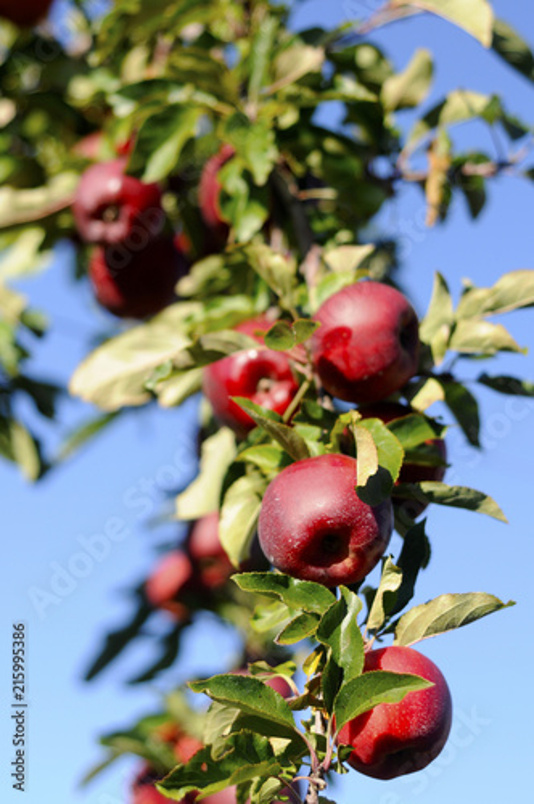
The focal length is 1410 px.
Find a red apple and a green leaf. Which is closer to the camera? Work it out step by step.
Red apple: pixel (322, 523), depth ≈ 69.5 cm
Green leaf: pixel (131, 360), depth ≈ 94.8 cm
Depths: 69.5 < 94.8
Answer: red apple
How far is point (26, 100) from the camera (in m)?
1.219
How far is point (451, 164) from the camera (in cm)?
102.9
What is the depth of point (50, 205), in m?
1.128
